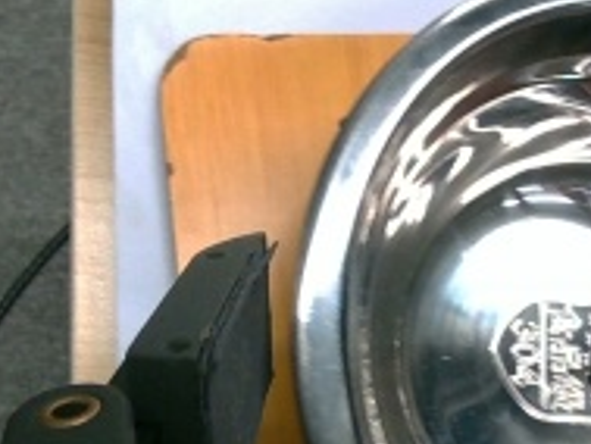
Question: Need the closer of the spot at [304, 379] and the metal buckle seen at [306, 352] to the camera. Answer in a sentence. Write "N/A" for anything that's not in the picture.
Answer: N/A

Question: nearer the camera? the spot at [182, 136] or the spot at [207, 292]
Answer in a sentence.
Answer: Of the two, the spot at [182, 136] and the spot at [207, 292], the one nearest the camera is the spot at [207, 292].

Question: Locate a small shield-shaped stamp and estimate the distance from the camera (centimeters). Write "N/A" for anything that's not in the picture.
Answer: [548, 345], 14.8 cm

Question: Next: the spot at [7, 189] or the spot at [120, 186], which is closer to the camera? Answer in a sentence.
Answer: Checking the spot at [7, 189] against the spot at [120, 186], the one with less depth is the spot at [120, 186].

